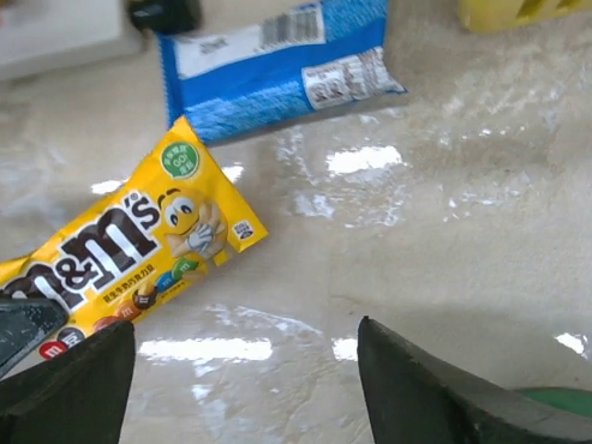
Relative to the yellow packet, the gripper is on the right.
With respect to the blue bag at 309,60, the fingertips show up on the left side of the frame.
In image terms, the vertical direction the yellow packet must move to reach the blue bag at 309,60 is up.
